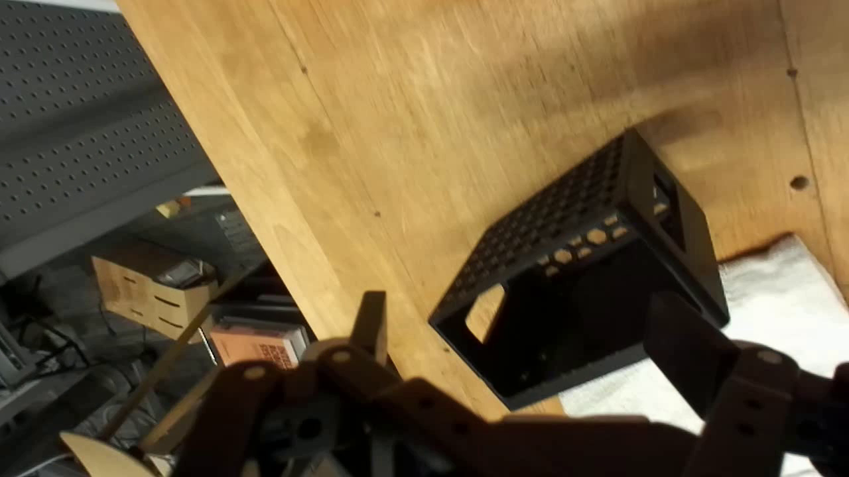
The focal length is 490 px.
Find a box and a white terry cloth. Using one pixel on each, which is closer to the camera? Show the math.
Box: pixel (160, 305), depth ≈ 199.6 cm
White terry cloth: pixel (788, 312), depth ≈ 32.4 cm
Depths: 32.4 < 199.6
Answer: white terry cloth
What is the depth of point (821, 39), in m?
0.270
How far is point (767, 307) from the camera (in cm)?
32.7
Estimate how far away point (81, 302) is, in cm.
263.8
